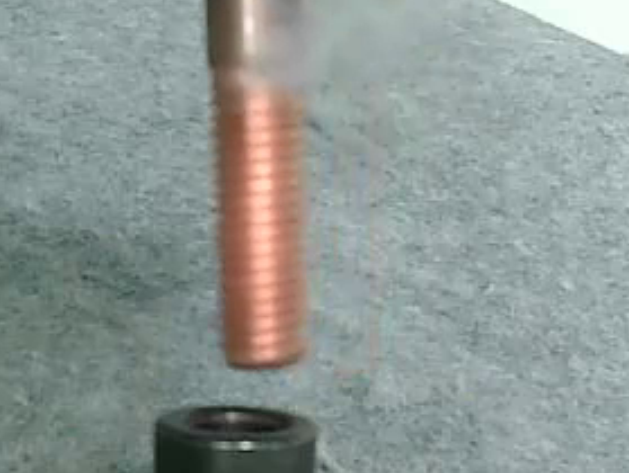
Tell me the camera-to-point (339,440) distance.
~25.7cm
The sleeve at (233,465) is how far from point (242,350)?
~1.8cm
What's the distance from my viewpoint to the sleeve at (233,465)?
~10.7cm
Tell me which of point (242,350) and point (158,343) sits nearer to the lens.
point (242,350)
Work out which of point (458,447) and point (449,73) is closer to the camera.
point (458,447)
